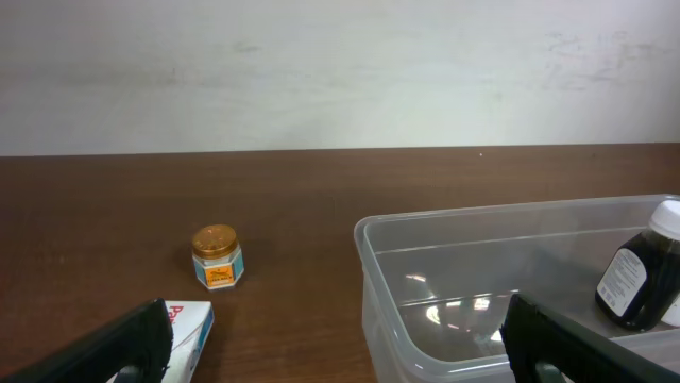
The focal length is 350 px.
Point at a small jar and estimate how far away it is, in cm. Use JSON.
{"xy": [218, 256], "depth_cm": 30.5}
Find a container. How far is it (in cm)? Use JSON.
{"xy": [449, 260], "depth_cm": 29.6}
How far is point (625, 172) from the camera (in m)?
0.595
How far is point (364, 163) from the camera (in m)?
0.586
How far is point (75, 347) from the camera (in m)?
0.066
